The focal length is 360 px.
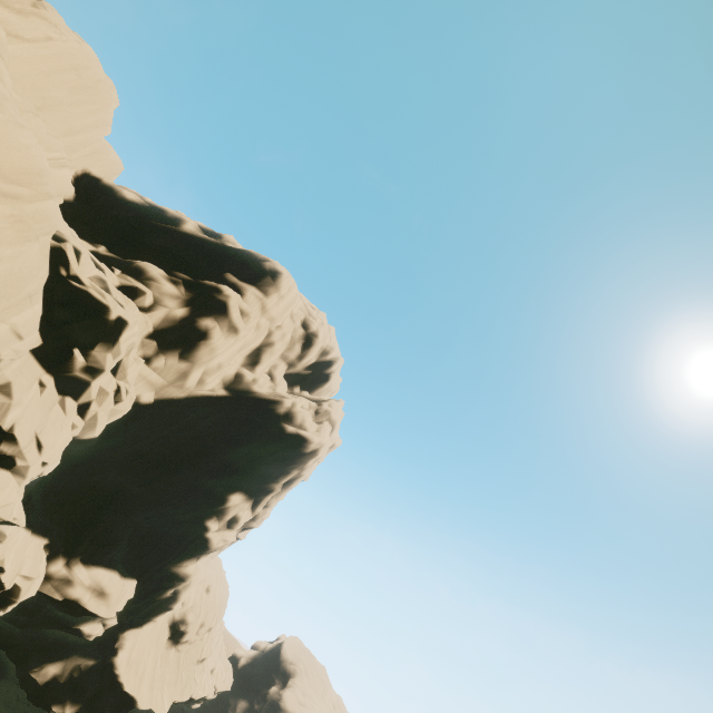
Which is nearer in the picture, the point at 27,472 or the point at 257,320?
the point at 27,472

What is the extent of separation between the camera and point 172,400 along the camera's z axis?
83.8 feet

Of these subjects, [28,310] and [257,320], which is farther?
[257,320]

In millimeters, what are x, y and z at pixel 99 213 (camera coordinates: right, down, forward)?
(-17468, -9738, 24250)

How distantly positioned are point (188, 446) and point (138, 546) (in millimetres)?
9848

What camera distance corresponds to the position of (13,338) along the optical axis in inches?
503

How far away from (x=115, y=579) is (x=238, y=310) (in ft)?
74.0

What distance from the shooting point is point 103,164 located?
2650 cm

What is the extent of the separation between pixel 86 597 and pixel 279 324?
24.0 meters

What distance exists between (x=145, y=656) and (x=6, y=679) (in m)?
11.5

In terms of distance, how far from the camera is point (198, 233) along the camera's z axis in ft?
90.3

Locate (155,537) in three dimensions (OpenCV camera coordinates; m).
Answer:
(-17.30, 15.58, 30.67)

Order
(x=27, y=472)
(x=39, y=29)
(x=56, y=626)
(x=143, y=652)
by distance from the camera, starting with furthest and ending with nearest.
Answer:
(x=143, y=652), (x=56, y=626), (x=39, y=29), (x=27, y=472)

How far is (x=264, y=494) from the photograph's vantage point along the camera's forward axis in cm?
3609

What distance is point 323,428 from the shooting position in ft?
116

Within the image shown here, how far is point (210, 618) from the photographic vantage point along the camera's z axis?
127 feet

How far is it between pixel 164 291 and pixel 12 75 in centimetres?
1099

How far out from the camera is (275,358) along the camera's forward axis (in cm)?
3206

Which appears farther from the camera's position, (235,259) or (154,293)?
(235,259)

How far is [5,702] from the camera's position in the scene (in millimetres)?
27844

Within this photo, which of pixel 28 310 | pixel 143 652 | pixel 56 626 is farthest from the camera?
pixel 143 652

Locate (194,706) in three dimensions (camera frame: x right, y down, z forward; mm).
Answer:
(-23232, 50216, 51094)

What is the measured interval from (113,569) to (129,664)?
9701 mm
